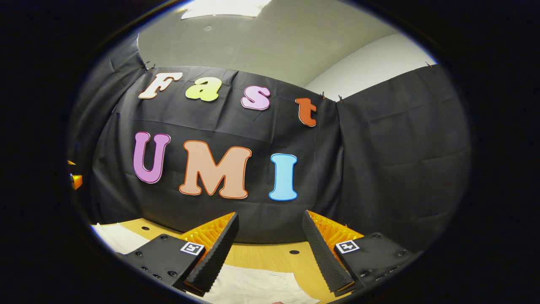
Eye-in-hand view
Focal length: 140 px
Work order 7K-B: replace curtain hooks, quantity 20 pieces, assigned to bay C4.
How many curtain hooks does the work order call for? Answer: 20 pieces
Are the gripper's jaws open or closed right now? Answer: Open
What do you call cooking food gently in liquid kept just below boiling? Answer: Simmering
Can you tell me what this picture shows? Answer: A fisheye view past two gripper fingers shows a table in front of a black curtain with large colourful letters on it.
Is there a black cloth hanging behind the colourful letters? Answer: Yes, a black cloth hangs behind the letters.
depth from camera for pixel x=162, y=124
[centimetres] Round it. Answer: 56
